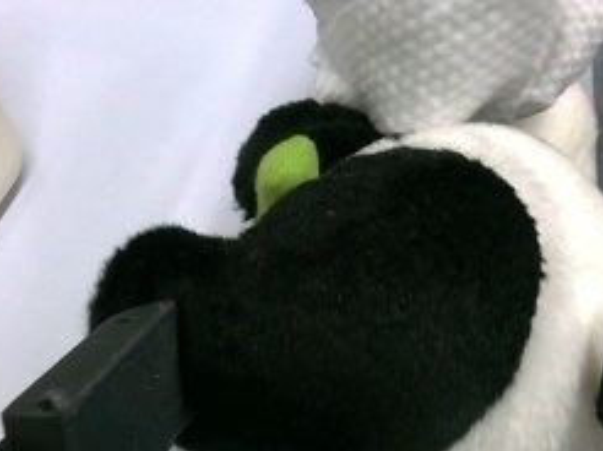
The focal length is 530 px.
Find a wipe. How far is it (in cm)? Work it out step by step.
Location: (464, 55)
Edges: (319, 67), (589, 67)
Size in pixels = 589 − 319 = 270 px
Actual size ≈ 8.1 cm
Distance from the camera = focal length × actual size ÷ size in pixels = 530 × 8.1 ÷ 270 = 15.9 cm
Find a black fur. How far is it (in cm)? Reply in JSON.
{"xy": [378, 280], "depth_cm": 11.0}
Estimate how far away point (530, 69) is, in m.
0.152
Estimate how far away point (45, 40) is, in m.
0.357
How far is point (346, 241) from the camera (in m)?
0.113
